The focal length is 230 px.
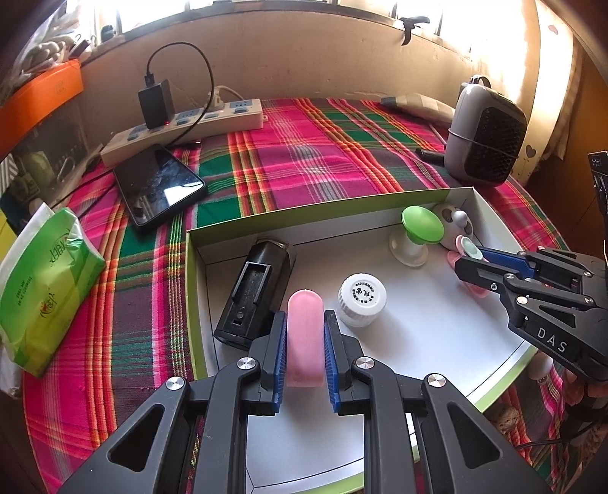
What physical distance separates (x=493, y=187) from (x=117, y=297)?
0.456 metres

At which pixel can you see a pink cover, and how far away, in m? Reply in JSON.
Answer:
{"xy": [304, 342], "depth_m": 0.103}

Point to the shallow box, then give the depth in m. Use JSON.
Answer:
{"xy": [342, 212], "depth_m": 0.152}

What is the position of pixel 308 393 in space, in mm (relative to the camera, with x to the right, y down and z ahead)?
(3, 71, 108)

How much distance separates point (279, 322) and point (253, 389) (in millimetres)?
39

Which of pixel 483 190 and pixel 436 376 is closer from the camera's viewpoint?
pixel 436 376

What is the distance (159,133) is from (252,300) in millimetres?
281

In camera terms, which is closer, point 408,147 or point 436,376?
point 436,376

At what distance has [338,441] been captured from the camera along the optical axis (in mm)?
93

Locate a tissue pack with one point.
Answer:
(45, 288)

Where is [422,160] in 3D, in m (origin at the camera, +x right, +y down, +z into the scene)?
(0.158, -0.131, 0.263)

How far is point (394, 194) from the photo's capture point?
15.2 centimetres

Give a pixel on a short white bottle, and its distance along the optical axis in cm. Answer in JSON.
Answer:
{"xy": [362, 300], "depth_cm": 12.2}

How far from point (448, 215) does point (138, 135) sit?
1.279 ft

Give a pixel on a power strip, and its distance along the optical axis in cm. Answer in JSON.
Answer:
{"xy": [220, 123], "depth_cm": 25.8}

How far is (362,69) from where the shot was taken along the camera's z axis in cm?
36.8

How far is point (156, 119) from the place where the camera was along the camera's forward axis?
0.779 feet

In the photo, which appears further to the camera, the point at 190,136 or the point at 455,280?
the point at 190,136

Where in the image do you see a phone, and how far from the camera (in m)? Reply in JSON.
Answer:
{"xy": [159, 186], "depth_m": 0.189}

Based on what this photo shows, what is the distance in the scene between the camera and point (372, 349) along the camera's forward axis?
12.4cm

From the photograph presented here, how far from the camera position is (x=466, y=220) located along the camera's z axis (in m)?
0.159

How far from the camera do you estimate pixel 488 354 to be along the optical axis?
0.118 metres

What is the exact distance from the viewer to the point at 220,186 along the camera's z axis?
200mm
